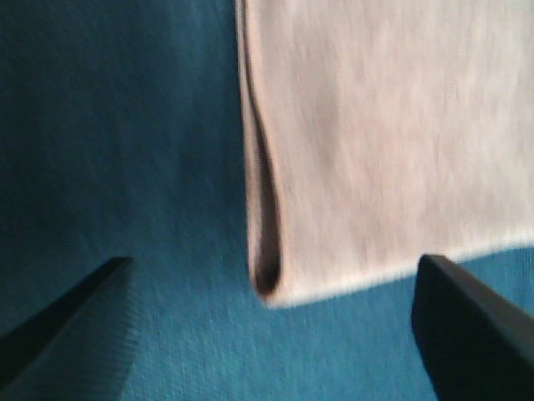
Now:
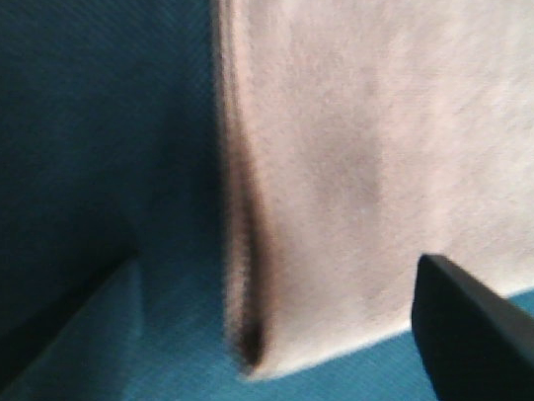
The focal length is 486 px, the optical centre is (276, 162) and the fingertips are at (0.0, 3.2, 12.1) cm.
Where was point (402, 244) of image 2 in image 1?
[385, 206]
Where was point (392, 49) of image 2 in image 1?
[376, 43]
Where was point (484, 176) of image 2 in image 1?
[454, 153]
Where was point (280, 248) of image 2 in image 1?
[288, 206]
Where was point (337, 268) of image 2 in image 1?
[335, 223]
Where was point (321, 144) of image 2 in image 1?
[319, 124]
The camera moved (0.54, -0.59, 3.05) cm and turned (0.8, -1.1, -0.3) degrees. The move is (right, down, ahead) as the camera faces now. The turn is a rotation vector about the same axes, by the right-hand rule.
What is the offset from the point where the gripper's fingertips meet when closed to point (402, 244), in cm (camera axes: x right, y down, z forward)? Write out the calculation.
In image 1: (385, 206)
Lens distortion: small
Corrected for the turn = (385, 206) rotated by (-0.8, 1.1, 0.3) degrees = (395, 214)
Parallax in y = 214 - 244 = -30 px
Pixels from centre = 214 - 162 = 52 px
Depth = (focal length * move down - pixels from centre * move ahead) / parallax = (486 * (-0.59) - 52 * 3.05) / (-30) = (-286.74 - 158.6) / (-30) = -445.34 / (-30) = 14.8 cm
Right of the camera = (x - centre x) * depth / focal length = (402 - 276) * 14.8 / 486 = 3.8 cm
Down from the camera = (y - centre y) * depth / focal length = (244 - 162) * 14.8 / 486 = 2.5 cm
Offset = (right, down, depth) - fingertips = (3.8, 2.5, 14.8) - (0.0, 3.2, 12.1) = (3.8, -0.7, 2.7) cm
Between the fingers? no
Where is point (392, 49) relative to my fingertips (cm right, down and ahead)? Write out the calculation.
In image 1: (376, 43)
Lens distortion: small
Corrected for the turn = (376, 43) rotated by (-0.8, 1.1, 0.3) degrees = (386, 50)
Parallax in x = 386 - 392 = -6 px, too small to triangulate
Depth by eye ≈ 14.5 cm
Right of the camera = (x - centre x) * depth / focal length = (392 - 276) * 14.5 / 486 = 3.5 cm
Down from the camera = (y - centre y) * depth / focal length = (49 - 162) * 14.5 / 486 = -3.4 cm
Offset = (right, down, depth) - fingertips = (3.5, -3.4, 14.5) - (0.0, 3.2, 12.1) = (3.5, -6.6, 2.4) cm
Between the fingers? no
